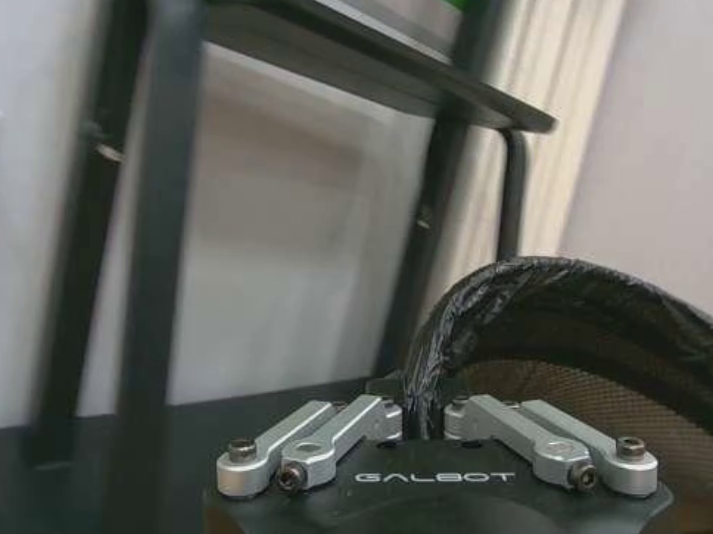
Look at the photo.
Q: What's the depth of the point at (274, 174) in this frame?
1: 0.863 m
2: 0.179 m
3: 0.393 m
A: 1
Q: Which one is more distant from the lens: the point at (622, 205) or the point at (156, 40)?
1: the point at (156, 40)
2: the point at (622, 205)
A: 2
Q: Please report the distance between the lens and the point at (391, 134).
1: 0.456 m
2: 2.201 m
3: 1.002 m
A: 3
Q: If you measured straight from the point at (106, 517) to the point at (327, 347) with a ruler, what would you get?
1: 0.611 m
2: 1.493 m
3: 0.391 m
4: 0.955 m
A: 1
